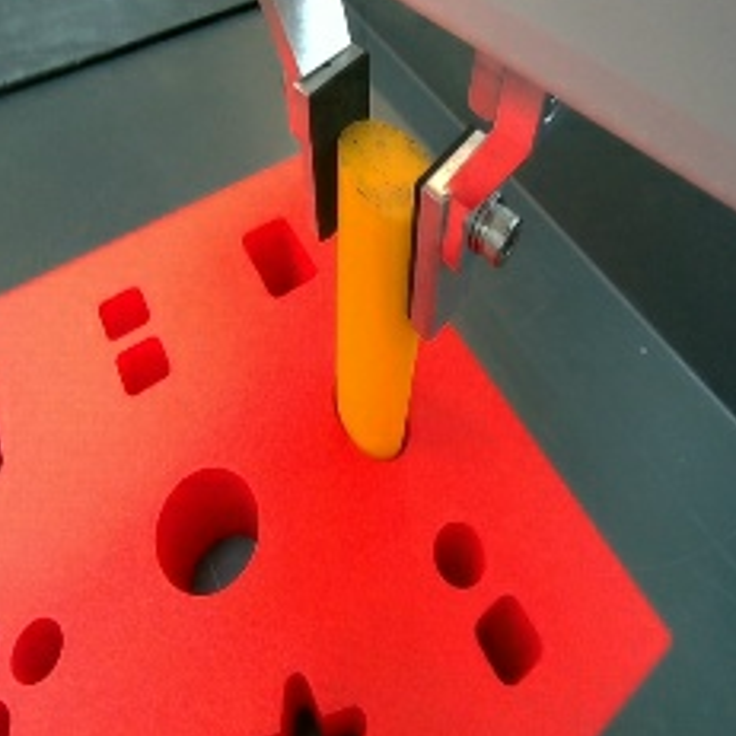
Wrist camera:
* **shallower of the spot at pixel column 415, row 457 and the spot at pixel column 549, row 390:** the spot at pixel column 415, row 457
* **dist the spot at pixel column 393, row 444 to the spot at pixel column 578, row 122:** 21.0 cm
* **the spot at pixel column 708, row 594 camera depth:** 22.5 cm
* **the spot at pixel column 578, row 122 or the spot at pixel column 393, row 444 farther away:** the spot at pixel column 578, row 122
